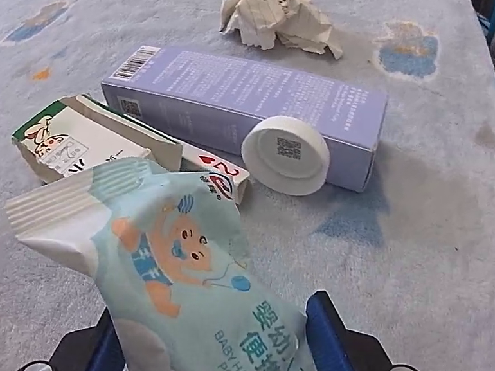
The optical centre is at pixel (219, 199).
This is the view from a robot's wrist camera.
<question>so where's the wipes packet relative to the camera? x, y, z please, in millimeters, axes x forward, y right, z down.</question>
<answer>(99, -1, 42)</answer>
